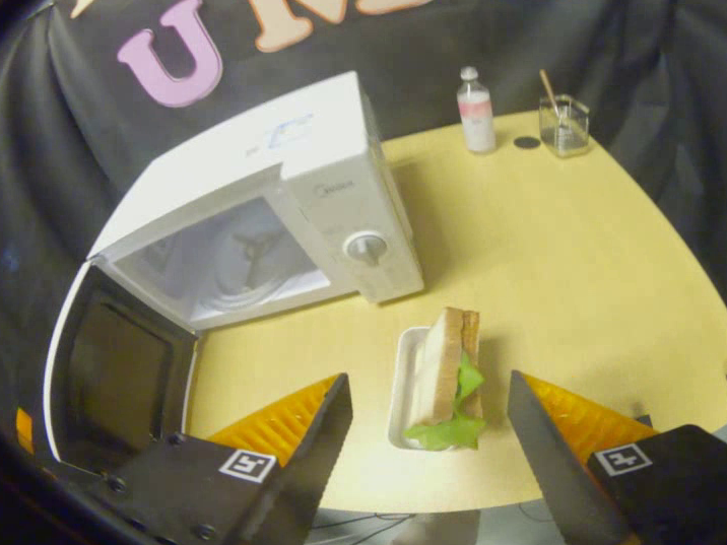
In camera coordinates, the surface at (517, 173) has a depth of 49.5 centimetres.
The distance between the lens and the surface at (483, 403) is 31.1 centimetres.
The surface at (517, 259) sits 40.3 centimetres from the camera.
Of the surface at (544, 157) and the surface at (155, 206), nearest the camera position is the surface at (155, 206).
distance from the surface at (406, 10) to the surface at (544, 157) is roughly 41.7 centimetres
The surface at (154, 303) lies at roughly 41.1 centimetres from the camera.
